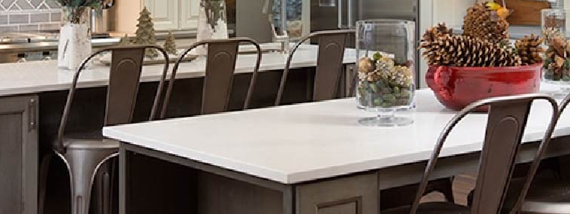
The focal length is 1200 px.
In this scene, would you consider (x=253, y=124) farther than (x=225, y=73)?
No

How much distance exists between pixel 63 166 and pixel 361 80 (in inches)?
81.6

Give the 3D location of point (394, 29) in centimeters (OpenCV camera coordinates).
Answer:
(31, -22, 338)

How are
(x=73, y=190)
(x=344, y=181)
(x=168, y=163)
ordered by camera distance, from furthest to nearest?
(x=73, y=190), (x=168, y=163), (x=344, y=181)

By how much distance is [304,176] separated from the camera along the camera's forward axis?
110 inches

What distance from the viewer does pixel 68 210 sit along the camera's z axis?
5.22 metres

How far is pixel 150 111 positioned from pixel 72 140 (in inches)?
23.3

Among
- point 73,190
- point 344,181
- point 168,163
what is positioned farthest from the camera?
point 73,190

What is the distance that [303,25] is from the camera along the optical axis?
8516 mm

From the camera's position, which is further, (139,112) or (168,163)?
(139,112)

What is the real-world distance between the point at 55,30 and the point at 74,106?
2.42 meters

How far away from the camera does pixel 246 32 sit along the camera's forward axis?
8942mm

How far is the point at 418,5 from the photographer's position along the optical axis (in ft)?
25.3

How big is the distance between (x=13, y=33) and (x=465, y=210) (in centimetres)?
446

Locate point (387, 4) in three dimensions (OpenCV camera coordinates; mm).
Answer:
(675, -669, 7896)

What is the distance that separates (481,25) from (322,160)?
3.91ft

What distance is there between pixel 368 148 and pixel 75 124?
228 cm

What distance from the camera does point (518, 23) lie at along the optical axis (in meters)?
7.54

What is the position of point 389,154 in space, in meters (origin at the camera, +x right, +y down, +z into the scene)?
(0.26, 0.12, 3.02)

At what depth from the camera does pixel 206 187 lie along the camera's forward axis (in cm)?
341

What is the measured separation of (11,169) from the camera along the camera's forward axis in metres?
4.54

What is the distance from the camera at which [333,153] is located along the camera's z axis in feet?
9.92

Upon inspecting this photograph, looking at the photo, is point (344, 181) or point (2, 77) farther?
point (2, 77)
